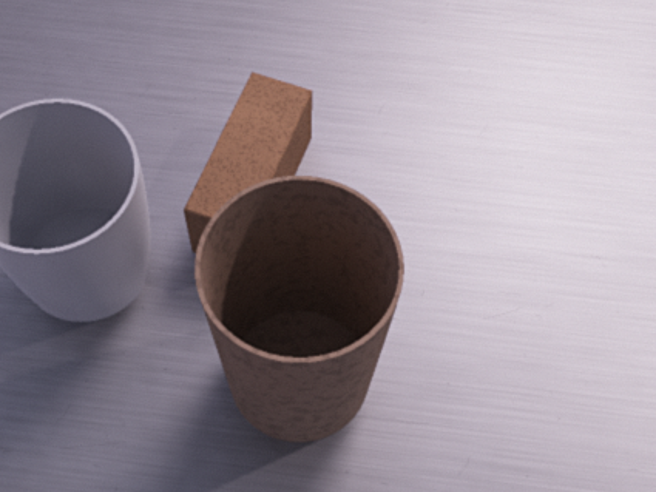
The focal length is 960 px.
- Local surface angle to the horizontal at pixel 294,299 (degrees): 87°
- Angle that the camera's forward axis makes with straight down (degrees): 28°
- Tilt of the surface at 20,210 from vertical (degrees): 6°
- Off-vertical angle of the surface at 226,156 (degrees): 90°
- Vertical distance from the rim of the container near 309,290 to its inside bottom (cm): 11 cm
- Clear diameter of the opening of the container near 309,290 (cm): 7 cm
